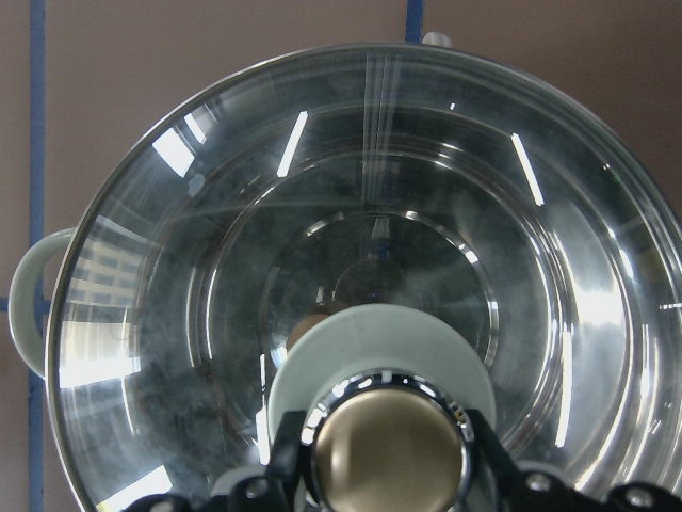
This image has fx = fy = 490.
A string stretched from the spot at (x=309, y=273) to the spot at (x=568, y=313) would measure 13.1 centimeters.
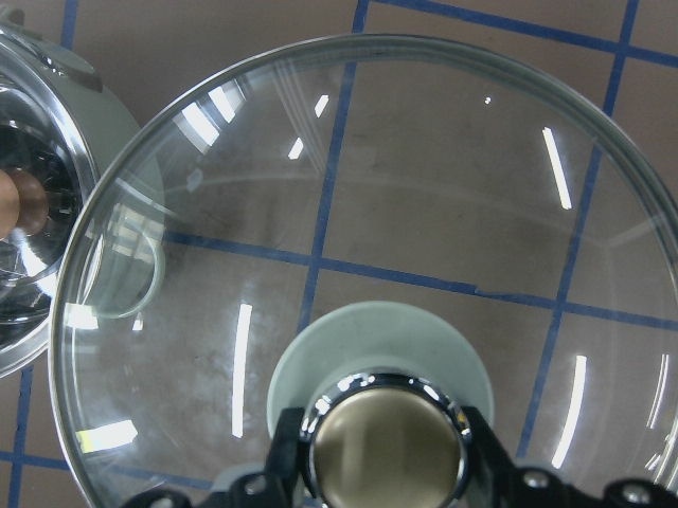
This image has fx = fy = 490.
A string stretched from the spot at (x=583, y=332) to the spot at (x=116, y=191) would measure 42.3 centimeters.
